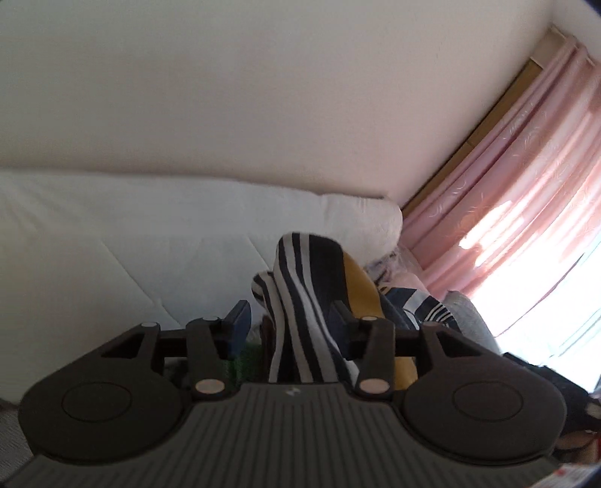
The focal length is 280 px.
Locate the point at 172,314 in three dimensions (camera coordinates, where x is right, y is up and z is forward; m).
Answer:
(-0.148, -0.095, 0.327)

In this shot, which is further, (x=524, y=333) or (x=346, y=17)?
(x=524, y=333)

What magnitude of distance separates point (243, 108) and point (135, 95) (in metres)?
0.163

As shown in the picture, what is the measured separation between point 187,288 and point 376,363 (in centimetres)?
31.0

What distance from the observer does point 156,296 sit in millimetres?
303

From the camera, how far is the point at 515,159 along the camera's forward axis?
3.809 feet

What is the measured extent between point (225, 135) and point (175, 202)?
0.134 metres

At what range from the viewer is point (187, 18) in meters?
0.216

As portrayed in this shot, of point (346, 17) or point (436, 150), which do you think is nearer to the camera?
point (346, 17)

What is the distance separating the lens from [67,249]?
21.1cm

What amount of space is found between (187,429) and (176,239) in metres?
0.301

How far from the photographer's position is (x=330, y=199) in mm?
712

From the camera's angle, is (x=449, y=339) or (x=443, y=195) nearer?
(x=449, y=339)

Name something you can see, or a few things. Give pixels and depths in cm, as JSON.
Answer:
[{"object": "pink curtains", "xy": [518, 158], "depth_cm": 114.7}, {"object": "wall", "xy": [225, 94], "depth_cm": 33.6}]

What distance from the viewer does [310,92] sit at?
43.1 cm

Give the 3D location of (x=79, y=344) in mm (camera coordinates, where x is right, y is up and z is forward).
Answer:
(-233, -116, 232)

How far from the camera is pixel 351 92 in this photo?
0.497 m

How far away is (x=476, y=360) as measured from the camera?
6.3cm
